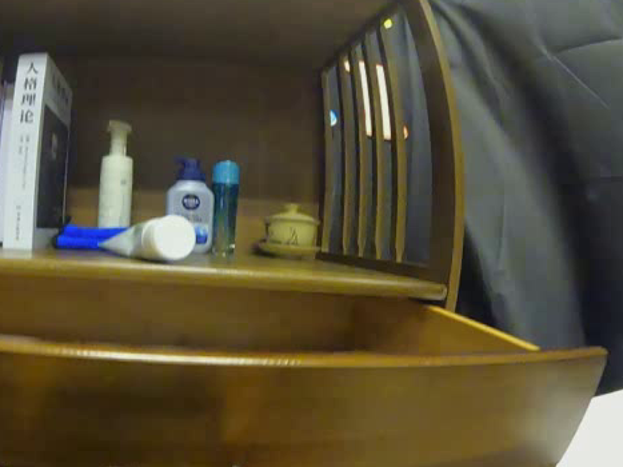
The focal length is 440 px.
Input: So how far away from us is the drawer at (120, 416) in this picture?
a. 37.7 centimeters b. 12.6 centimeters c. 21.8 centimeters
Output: b
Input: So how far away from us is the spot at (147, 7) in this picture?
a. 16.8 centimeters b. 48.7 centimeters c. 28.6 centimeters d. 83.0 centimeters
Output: b
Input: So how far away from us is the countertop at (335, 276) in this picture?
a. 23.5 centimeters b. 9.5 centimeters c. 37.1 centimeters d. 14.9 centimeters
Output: c
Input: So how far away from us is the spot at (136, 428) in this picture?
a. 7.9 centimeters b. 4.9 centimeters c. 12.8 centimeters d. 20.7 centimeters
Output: c
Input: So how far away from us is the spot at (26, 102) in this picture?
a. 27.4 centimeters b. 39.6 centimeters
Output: b
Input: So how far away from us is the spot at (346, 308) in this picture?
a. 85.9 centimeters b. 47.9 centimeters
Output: b
